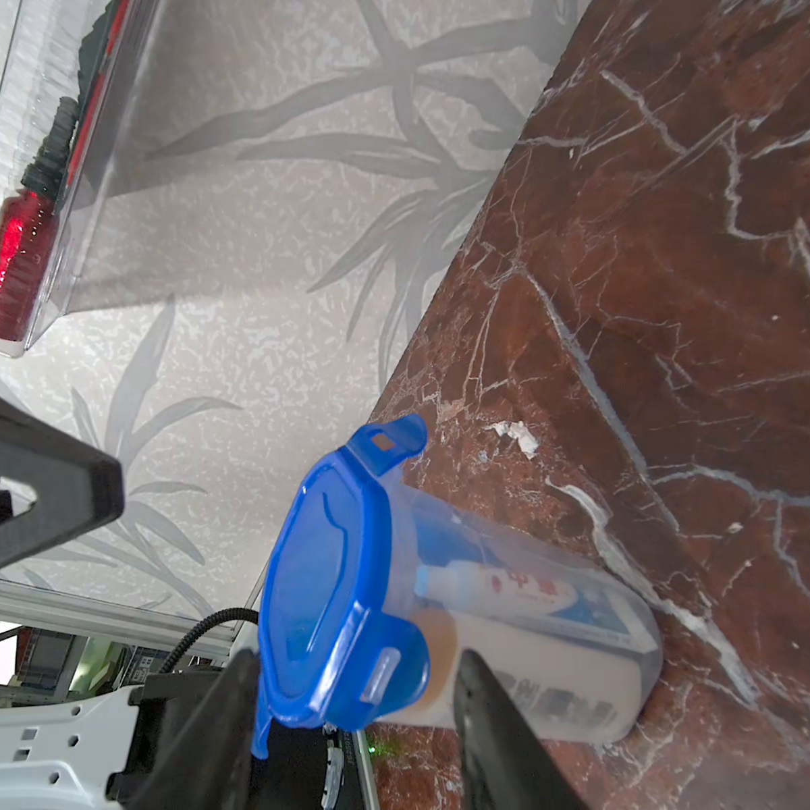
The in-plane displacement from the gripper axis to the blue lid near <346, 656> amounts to 0.2 cm left and 2.4 cm down.
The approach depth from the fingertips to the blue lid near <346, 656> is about 2.0 cm.
